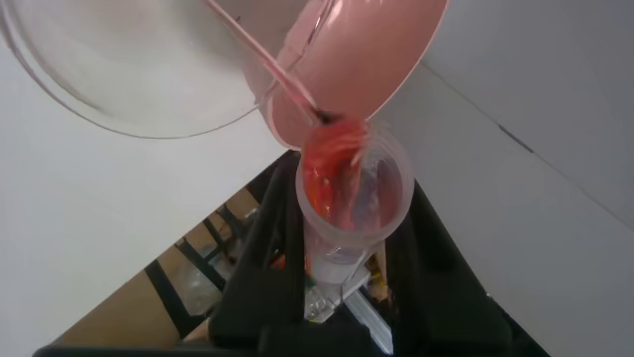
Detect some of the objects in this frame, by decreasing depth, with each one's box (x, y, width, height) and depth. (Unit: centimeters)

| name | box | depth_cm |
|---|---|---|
| pink cup | [263, 0, 185, 149] | 26.5 |
| clear glass bowl | [0, 0, 300, 138] | 18.9 |

